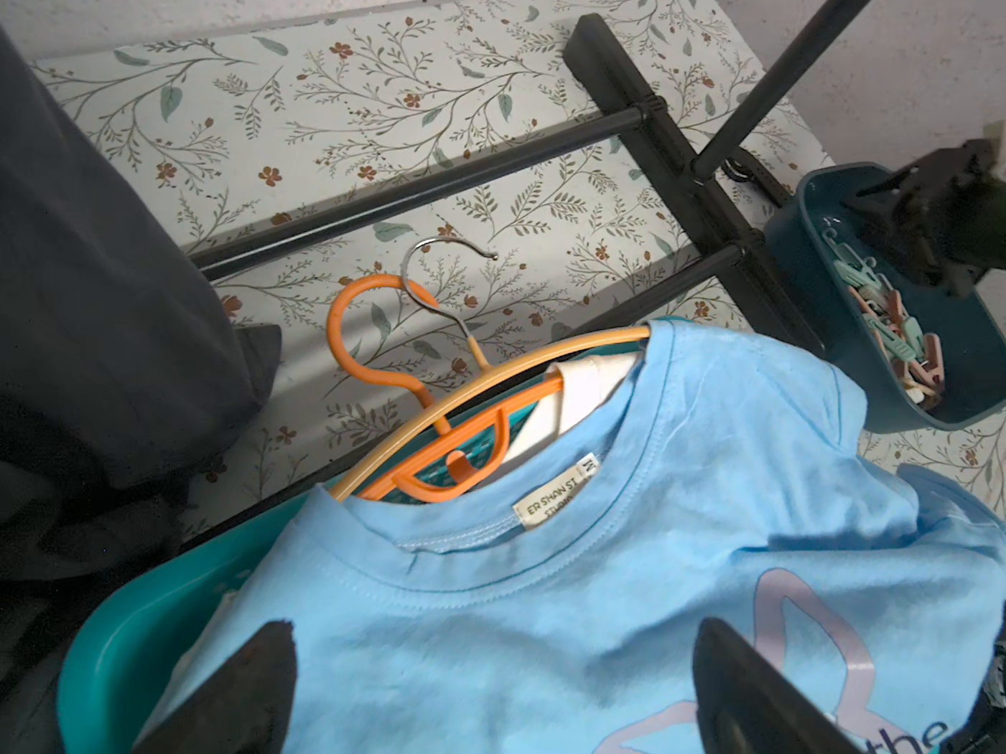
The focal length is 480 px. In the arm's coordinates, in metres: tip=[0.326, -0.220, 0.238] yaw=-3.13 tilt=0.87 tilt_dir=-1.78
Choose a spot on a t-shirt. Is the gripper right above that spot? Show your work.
T-shirt: at (596, 617)
Spot straight below the gripper: (435, 609)
Offset right in the picture: about 0.069 m
Offset up in the picture: about -0.004 m
Picture right, in the arm's axes = (cos(yaw), sin(yaw)) = (cos(-3.13), sin(-3.13)) = (-1.000, -0.012)
Picture up, in the arm's axes = (-sin(yaw), cos(yaw)) = (0.012, -1.000)
Move = offset right * picture right + offset up * picture up = 0.069 * (-1.000, -0.012) + (-0.004) * (0.012, -1.000) = (-0.069, 0.003) m
Target = tip + move = (0.326, -0.220) + (-0.069, 0.003) = (0.257, -0.217) m
Length of the move = sqrt((-0.069)^2 + 0.003^2) = 0.069 m
Lined up (within 0.02 m)? 0.069 >= 0.02, so no
